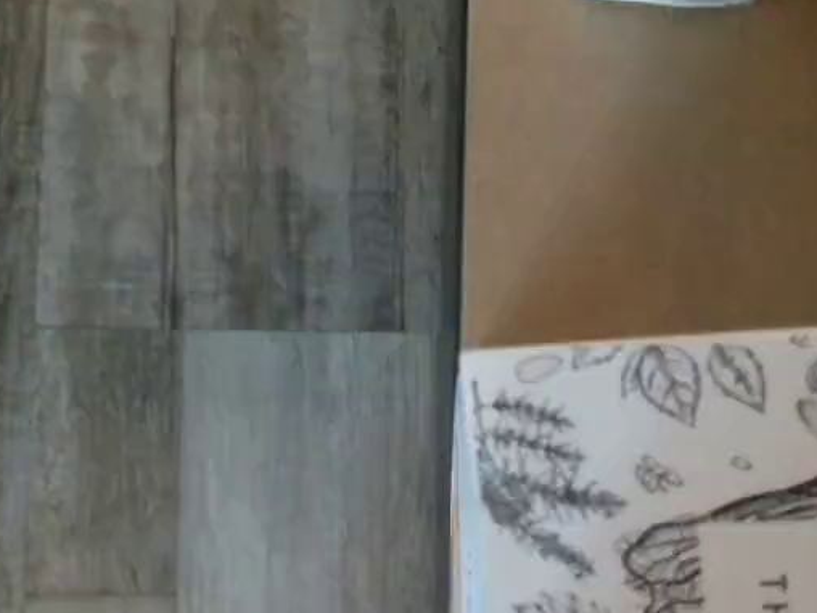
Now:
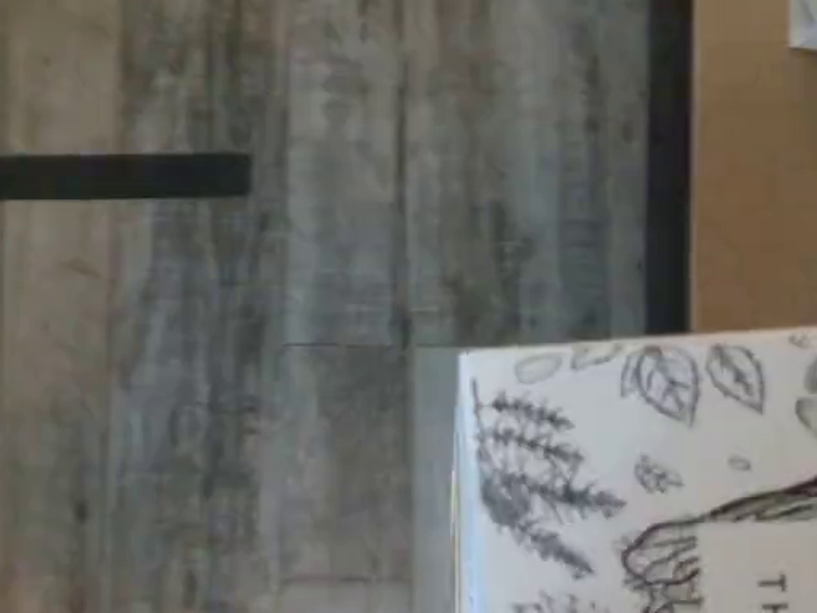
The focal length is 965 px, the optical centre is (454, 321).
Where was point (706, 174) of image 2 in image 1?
[478, 134]
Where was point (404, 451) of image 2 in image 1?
[170, 446]
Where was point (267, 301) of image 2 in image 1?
[14, 277]
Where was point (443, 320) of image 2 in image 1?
[217, 300]
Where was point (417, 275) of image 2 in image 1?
[189, 249]
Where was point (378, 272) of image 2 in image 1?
[144, 245]
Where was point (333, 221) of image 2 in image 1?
[93, 187]
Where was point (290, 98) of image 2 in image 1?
[45, 48]
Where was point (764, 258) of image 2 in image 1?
[540, 228]
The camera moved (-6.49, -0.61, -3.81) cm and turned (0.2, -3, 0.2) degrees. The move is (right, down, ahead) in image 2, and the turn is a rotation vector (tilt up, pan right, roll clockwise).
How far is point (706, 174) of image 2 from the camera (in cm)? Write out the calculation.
Match in image 1: (478, 134)
Lens distortion: small
Without the rotation = (478, 134) rotated by (-0.2, 3, -0.2) degrees = (528, 137)
Disparity in x = 528 - 706 = -178 px
Pixels from centre = 528 - 454 = 74 px
Depth = (focal length * move right - pixels from centre * move ahead) / disparity = (965 * (-6.49) - 74 * (-3.81)) / (-178) = (-6262.85 - (-281.94)) / (-178) = -5980.91 / (-178) = 33.6 cm
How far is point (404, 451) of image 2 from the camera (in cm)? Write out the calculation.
Match in image 1: (170, 446)
Lens distortion: small
Without the rotation = (170, 446) rotated by (-0.2, 3, -0.2) degrees = (224, 449)
Disparity in x = 224 - 404 = -180 px
Pixels from centre = 224 - 454 = -230 px
Depth = (focal length * move right - pixels from centre * move ahead) / disparity = (965 * (-6.49) - (-230) * (-3.81)) / (-180) = (-6262.85 - 876.3) / (-180) = -7139.15 / (-180) = 39.7 cm
